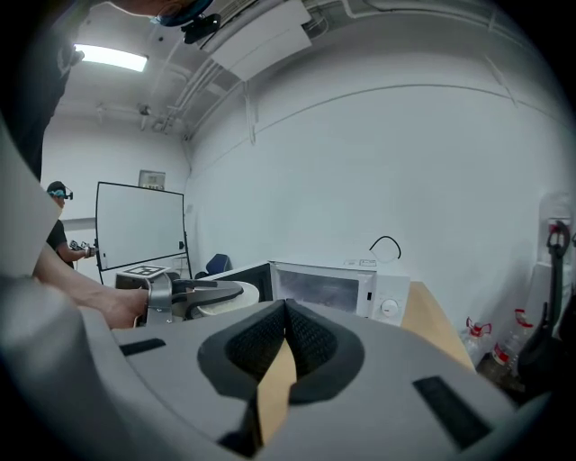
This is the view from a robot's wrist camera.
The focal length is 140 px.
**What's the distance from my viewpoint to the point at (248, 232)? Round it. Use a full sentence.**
The distance from the camera to the point at (248, 232) comes out to 51 inches.

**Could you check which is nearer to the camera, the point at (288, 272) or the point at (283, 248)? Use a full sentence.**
Of the point at (283, 248) and the point at (288, 272), the one nearer the lens is the point at (288, 272).

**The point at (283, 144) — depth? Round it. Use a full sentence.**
The image puts the point at (283, 144) at a depth of 41 inches.

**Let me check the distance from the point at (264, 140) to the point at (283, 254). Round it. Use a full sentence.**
The actual distance between the point at (264, 140) and the point at (283, 254) is close to 42 inches.

